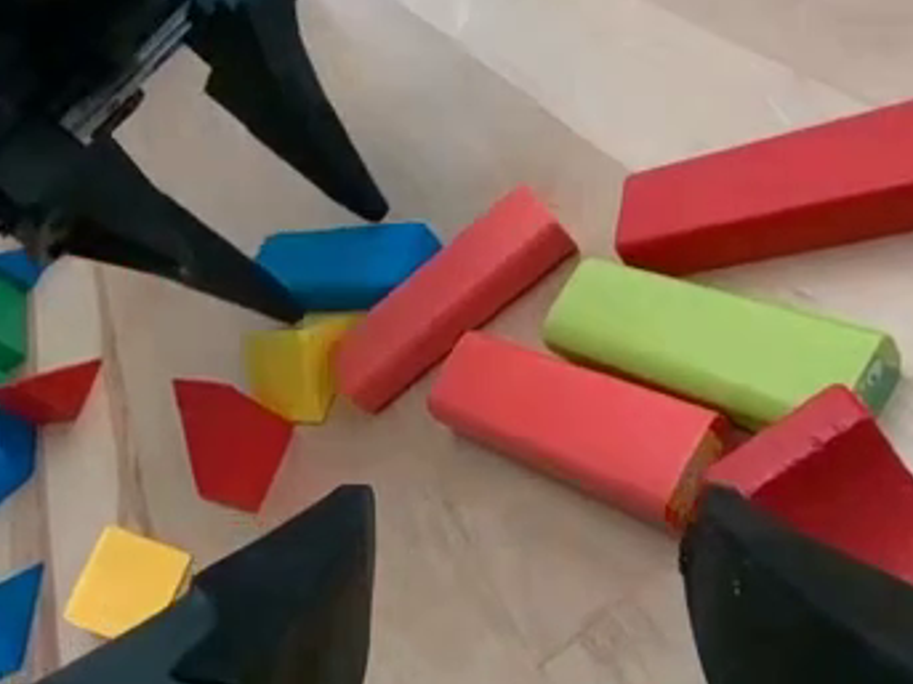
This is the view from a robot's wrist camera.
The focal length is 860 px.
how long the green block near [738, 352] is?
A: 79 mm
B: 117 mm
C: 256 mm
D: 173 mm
A
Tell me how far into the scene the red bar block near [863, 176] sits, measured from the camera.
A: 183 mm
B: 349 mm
A
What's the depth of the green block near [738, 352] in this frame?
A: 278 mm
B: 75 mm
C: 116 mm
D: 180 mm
D
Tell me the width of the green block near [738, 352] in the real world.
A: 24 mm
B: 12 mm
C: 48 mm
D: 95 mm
A
